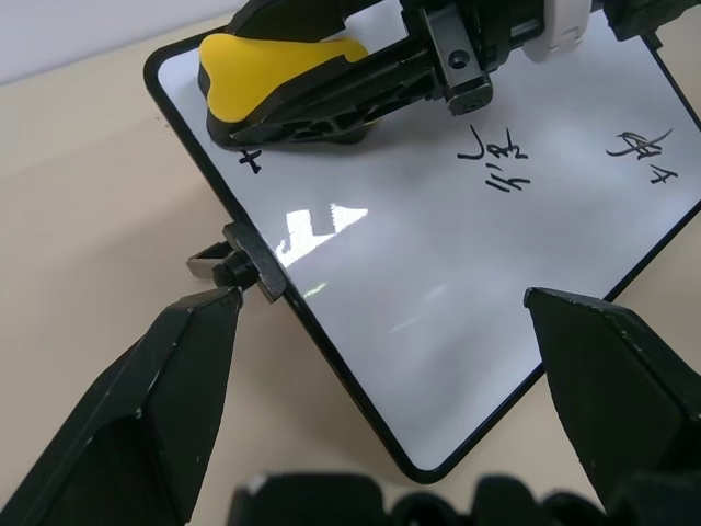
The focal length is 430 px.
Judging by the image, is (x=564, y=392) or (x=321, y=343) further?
(x=321, y=343)

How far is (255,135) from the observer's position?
0.174m

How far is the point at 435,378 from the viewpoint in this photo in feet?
0.637

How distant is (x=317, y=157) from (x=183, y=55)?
0.071 meters

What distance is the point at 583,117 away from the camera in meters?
0.258

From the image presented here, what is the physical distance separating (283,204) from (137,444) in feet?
0.441

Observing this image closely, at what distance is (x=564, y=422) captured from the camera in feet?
0.294

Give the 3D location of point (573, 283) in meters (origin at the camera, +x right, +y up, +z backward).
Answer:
(0.119, -0.009, -0.231)

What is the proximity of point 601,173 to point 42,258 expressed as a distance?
0.369 m

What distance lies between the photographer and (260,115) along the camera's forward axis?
0.538 ft

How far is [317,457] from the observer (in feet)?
0.647

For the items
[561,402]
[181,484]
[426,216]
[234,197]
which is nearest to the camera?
[181,484]

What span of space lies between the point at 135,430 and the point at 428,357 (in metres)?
0.151

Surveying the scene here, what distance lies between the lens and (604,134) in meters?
0.261

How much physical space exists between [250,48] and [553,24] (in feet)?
0.369

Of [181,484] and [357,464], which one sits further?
[357,464]

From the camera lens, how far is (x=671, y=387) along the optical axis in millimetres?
62

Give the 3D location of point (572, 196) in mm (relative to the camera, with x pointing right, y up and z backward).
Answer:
(125, 40, -243)

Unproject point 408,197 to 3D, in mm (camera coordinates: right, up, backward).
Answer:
(27, 33, -207)

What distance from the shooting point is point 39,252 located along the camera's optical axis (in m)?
0.303

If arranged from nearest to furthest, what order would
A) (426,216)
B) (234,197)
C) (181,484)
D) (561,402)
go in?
(181,484) → (561,402) → (234,197) → (426,216)

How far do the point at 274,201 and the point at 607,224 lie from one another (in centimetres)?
19.1
